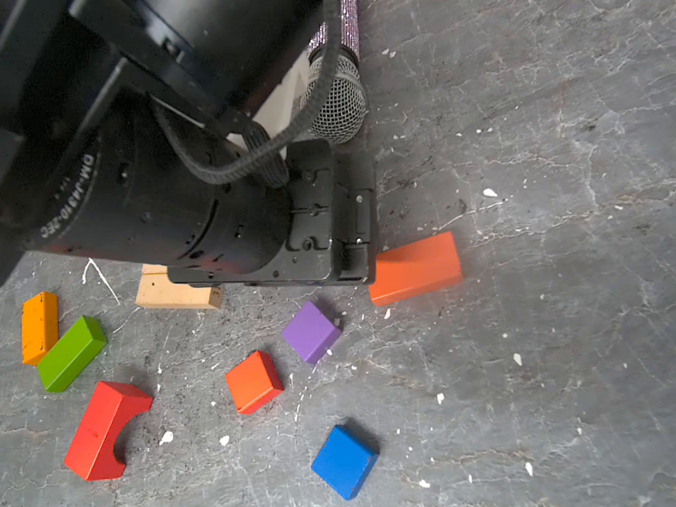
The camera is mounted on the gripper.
Give your best guess for how wide the blue cube at column 345, row 459 is. A rough figure will do. Answer: Roughly 31 mm.
Looking at the purple cube at column 308, row 333, how wide is it? A rough figure will do. Answer: Roughly 32 mm.
In three-dimensional space, how far apart are the purple cube at column 308, row 333 and the orange block at column 419, row 266? A rough figure will do. Answer: Roughly 85 mm.
